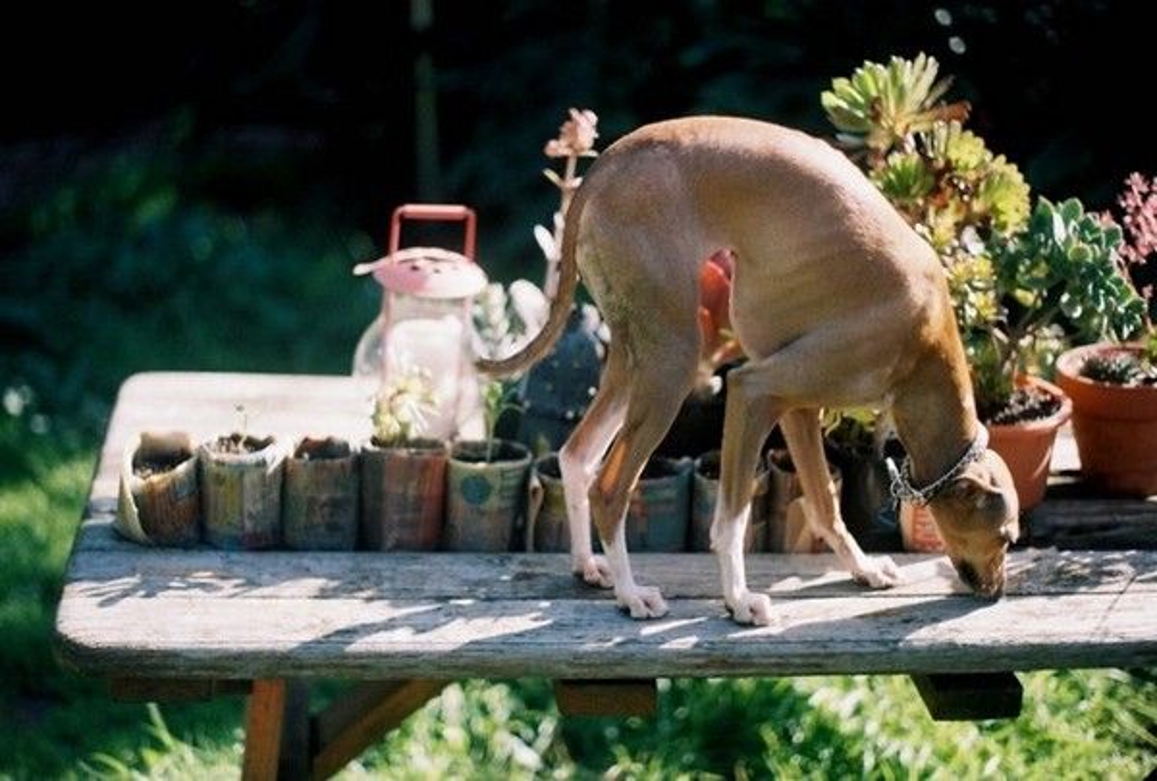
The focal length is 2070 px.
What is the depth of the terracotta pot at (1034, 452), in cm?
352.5
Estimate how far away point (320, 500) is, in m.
3.449
